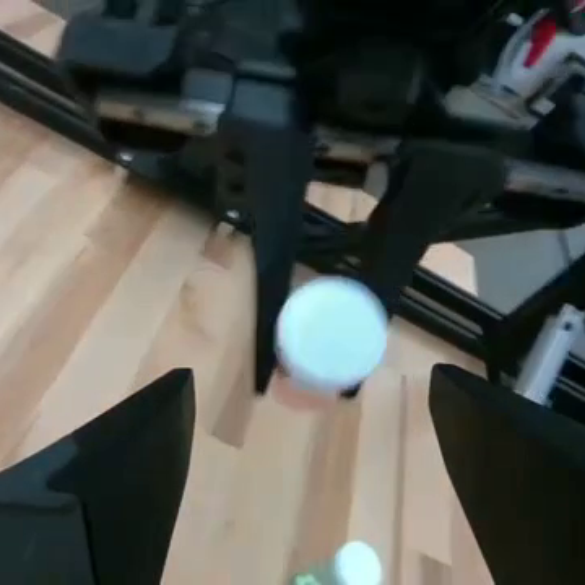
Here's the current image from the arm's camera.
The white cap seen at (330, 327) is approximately 1.0 inches in width.
